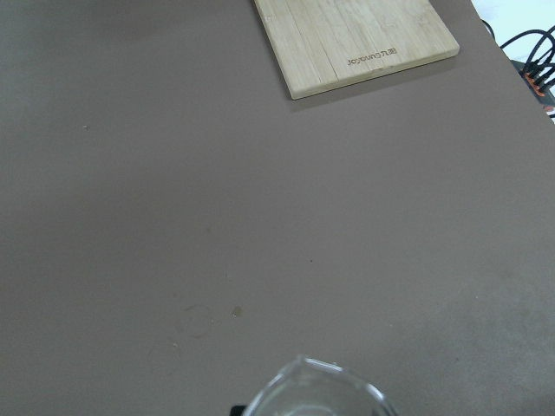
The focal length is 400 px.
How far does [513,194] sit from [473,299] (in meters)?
0.139

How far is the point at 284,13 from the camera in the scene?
0.591 m

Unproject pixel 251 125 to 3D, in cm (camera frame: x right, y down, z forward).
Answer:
(-3.6, -10.7, 52.9)

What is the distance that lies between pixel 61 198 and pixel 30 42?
30.0 cm

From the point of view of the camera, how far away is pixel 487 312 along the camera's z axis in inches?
16.12

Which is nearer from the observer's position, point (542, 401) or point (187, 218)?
point (542, 401)

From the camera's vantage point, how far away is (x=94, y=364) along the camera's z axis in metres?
0.412

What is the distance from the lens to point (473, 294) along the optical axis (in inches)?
16.46

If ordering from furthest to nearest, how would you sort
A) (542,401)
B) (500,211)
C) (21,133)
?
(21,133), (500,211), (542,401)

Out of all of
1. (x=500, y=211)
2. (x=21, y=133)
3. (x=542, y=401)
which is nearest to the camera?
(x=542, y=401)

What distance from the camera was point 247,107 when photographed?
0.542m

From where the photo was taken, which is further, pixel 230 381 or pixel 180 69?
pixel 180 69

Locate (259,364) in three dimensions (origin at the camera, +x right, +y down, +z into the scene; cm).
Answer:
(-1.9, 15.9, 40.2)

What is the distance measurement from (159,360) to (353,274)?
221mm

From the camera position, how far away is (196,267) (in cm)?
45.0

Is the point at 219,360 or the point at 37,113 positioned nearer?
the point at 219,360

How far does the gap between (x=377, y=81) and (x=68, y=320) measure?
480 mm

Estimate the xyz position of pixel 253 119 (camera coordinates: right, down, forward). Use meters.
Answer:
(-0.033, -0.116, 0.533)

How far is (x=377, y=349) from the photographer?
40.1 cm

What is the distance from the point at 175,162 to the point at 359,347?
310 millimetres

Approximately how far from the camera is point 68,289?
44.8 cm

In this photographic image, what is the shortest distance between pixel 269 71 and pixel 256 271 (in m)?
0.291

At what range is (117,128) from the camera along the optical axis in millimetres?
541
